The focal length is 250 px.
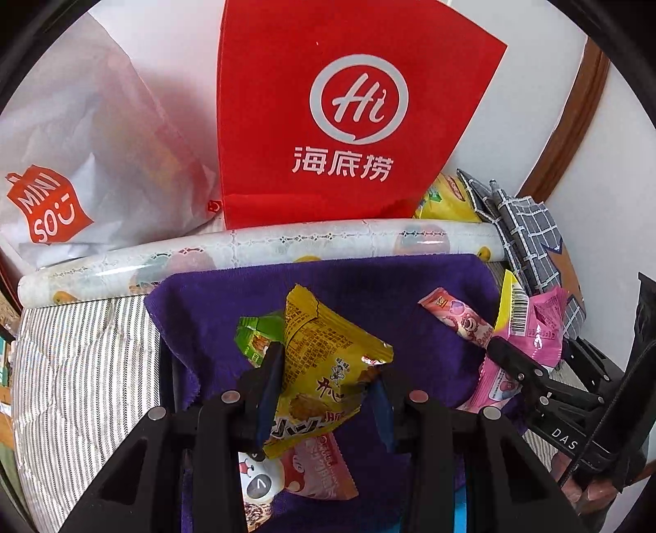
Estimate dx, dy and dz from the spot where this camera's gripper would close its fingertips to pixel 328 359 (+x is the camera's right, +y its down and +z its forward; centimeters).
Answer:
(0.2, -0.6, -3.6)

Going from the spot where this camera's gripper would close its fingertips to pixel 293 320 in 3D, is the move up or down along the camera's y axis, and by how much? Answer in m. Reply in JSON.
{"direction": "up", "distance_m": 0.019}

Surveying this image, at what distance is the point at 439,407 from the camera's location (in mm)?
67

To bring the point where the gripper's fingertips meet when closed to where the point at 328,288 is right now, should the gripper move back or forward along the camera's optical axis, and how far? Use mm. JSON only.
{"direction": "forward", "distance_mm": 88}

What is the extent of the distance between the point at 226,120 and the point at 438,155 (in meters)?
0.199

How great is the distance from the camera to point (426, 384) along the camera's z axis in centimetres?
19.4

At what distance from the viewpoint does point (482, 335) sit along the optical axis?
20.7 cm

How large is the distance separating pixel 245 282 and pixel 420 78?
221 mm

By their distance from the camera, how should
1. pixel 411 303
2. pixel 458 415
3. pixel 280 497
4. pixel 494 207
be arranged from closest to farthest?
pixel 458 415 < pixel 280 497 < pixel 411 303 < pixel 494 207

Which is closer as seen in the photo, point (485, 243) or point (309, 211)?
point (309, 211)

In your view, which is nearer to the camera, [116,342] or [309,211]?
[116,342]

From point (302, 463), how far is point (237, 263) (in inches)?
5.82

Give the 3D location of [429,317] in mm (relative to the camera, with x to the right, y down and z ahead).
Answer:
(106, 32, 235)

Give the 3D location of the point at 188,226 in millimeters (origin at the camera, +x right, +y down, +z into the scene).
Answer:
(-136, -59, 224)

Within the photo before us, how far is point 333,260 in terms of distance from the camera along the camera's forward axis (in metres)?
0.212

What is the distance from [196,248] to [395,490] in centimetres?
24.3

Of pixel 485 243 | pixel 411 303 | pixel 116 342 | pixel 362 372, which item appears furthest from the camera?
pixel 485 243

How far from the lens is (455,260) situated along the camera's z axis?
254mm

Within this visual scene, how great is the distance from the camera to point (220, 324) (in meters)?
0.183

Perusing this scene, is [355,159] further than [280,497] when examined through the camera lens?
Yes

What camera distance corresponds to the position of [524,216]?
1.100ft

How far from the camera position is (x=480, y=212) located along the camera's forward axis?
0.333 m

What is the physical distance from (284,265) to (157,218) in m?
0.124

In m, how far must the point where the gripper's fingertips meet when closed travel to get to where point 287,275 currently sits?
0.086

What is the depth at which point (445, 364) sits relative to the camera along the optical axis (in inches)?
8.16

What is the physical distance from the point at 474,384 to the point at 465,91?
0.273 metres

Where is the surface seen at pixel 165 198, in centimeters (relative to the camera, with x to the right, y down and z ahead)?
(-13.9, -7.6, 18.2)
